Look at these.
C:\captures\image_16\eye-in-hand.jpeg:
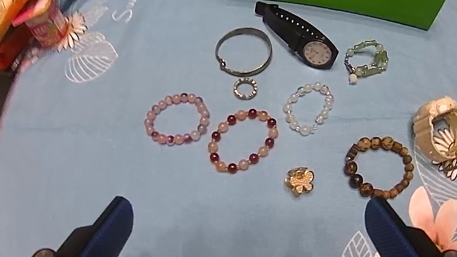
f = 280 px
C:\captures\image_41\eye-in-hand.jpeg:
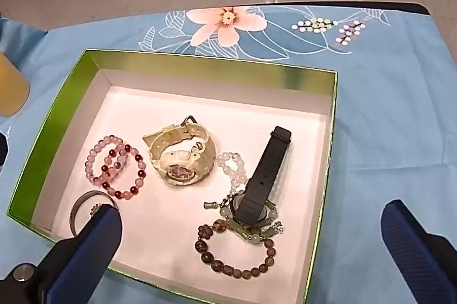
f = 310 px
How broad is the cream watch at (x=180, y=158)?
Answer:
0.062 metres
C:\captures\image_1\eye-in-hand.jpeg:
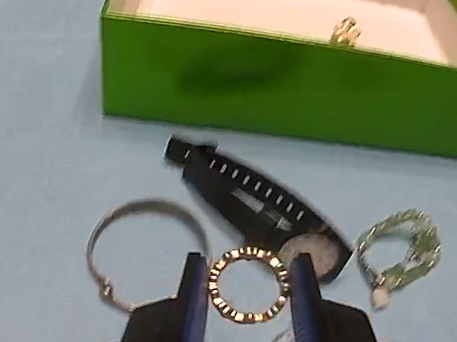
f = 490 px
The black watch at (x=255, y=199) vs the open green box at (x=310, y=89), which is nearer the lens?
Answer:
the black watch
